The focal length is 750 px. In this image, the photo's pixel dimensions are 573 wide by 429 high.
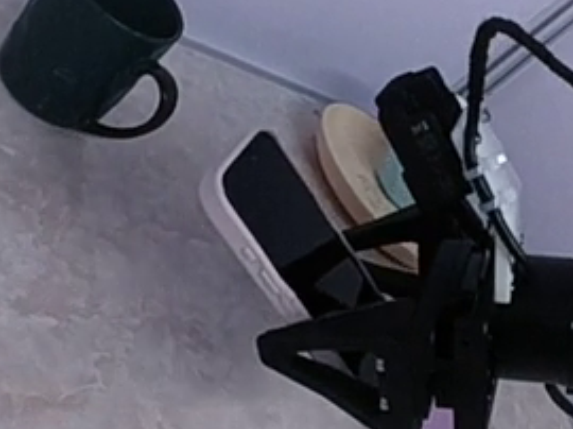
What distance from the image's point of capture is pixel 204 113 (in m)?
0.589

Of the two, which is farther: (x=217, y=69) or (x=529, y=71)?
(x=529, y=71)

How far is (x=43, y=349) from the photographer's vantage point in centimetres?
33.7

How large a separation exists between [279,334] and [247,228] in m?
0.047

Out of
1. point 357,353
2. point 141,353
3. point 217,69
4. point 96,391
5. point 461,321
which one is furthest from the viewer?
point 217,69

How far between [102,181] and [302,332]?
0.194m

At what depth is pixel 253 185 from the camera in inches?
12.81

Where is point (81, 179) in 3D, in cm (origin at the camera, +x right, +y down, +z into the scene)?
(-12.1, -2.1, 43.4)

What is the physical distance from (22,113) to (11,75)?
0.024 meters

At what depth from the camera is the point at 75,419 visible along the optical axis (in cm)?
32.4

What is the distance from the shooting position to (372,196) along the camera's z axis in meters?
0.721

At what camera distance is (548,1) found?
861 mm

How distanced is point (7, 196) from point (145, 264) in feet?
0.296

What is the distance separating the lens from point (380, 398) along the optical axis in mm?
305

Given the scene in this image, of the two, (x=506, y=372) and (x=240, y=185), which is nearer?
(x=506, y=372)

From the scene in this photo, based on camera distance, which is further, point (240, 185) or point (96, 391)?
point (96, 391)

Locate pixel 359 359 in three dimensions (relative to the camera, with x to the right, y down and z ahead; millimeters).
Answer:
(31, 62, 313)

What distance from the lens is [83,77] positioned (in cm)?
41.8

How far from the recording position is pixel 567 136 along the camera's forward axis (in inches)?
34.37

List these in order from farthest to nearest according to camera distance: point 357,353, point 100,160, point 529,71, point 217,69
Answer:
1. point 529,71
2. point 217,69
3. point 100,160
4. point 357,353

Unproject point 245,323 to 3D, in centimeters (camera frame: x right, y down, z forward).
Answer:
(-2.6, 6.7, 45.9)

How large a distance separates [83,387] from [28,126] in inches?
6.58

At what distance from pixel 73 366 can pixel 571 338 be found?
0.742ft
